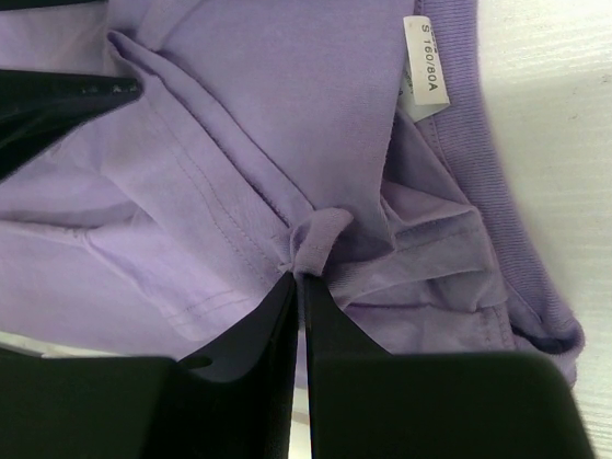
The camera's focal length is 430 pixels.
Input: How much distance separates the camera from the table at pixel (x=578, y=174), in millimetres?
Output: 127 mm
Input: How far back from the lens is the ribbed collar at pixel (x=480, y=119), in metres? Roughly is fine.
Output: 0.13 m
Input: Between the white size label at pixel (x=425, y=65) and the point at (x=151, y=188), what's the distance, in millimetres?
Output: 127 mm
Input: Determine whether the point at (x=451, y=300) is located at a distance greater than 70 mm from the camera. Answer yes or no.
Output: Yes
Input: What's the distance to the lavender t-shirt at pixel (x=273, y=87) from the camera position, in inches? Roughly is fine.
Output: 6 in
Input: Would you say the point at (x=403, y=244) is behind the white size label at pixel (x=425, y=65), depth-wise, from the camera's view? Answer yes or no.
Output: Yes
